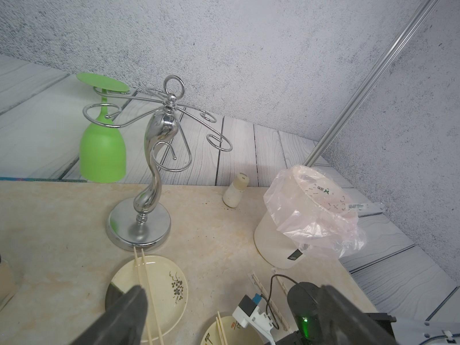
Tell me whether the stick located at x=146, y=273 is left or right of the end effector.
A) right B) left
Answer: B) left
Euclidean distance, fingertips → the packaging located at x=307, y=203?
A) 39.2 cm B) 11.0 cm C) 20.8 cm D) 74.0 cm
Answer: A) 39.2 cm
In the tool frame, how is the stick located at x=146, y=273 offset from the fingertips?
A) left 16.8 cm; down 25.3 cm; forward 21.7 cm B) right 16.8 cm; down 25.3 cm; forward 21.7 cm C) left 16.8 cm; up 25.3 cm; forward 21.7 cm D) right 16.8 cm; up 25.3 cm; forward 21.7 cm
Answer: A) left 16.8 cm; down 25.3 cm; forward 21.7 cm
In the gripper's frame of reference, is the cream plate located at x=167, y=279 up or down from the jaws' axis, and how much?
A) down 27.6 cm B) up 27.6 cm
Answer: A) down 27.6 cm
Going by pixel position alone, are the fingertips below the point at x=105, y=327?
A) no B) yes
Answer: A) no
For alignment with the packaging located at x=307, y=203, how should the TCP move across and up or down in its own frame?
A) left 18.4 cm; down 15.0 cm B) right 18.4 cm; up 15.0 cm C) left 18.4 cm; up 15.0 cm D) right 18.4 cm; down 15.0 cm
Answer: D) right 18.4 cm; down 15.0 cm
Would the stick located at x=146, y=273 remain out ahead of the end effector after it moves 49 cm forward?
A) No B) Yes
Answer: A) No
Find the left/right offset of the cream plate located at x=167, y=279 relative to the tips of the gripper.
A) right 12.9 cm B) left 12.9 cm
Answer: B) left 12.9 cm
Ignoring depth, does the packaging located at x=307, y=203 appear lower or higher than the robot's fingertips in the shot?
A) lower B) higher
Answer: B) higher
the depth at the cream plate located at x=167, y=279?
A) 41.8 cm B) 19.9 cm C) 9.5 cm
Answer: A) 41.8 cm
